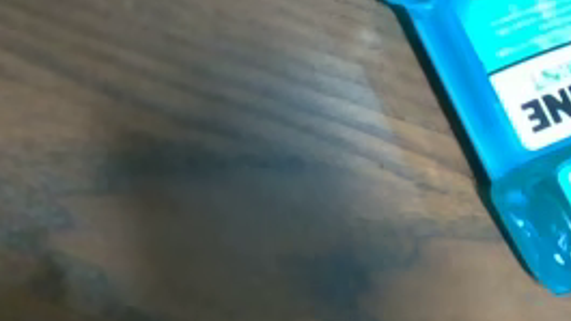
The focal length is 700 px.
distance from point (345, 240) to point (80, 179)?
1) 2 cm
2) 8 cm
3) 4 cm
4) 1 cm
2
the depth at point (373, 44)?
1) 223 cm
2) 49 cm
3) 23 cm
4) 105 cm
3
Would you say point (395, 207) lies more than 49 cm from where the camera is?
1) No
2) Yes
1
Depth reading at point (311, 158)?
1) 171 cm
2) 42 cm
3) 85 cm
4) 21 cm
4
